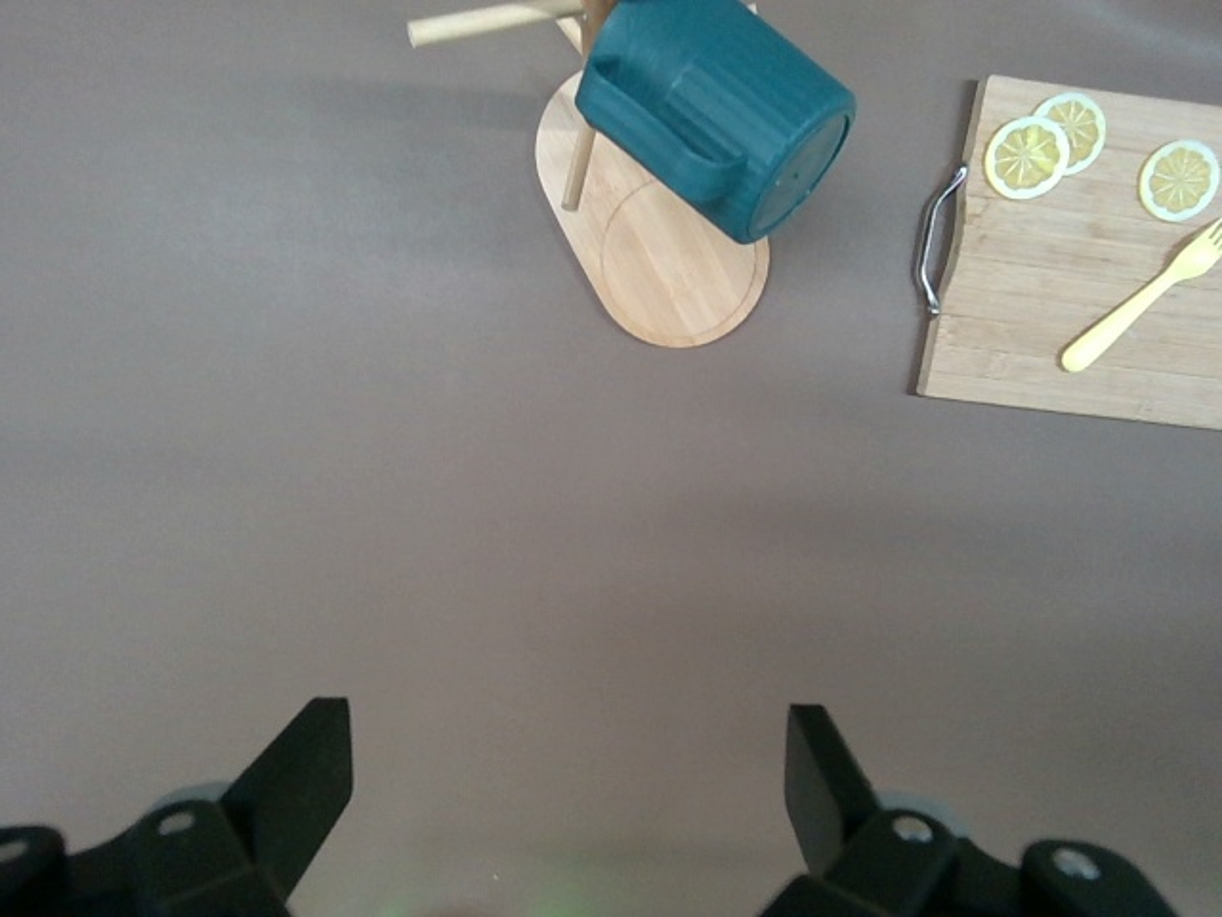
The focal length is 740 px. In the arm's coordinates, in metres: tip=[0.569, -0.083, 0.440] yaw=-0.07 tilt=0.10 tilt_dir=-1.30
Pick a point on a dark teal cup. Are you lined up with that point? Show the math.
Dark teal cup: pixel (694, 85)
Where the gripper would land: (586, 444)
Gap right in the picture ~ 0.050 m
Gap up in the picture ~ 0.187 m
Picture right, in the arm's axes = (cos(yaw), sin(yaw)) = (cos(-0.07), sin(-0.07)) = (0.998, -0.070)
Picture up, in the arm's axes = (-sin(yaw), cos(yaw)) = (0.070, 0.998)
Move = gap right * picture right + gap up * picture up = 0.050 * (0.998, -0.070) + 0.187 * (0.070, 0.998) = (0.063, 0.183) m
Goal = tip + move = (0.569, -0.083) + (0.063, 0.183) = (0.632, 0.100) m
Length of the move = sqrt(0.063**2 + 0.183**2) = 0.194 m
Lined up (within 0.02 m)? 0.194 >= 0.02, so no
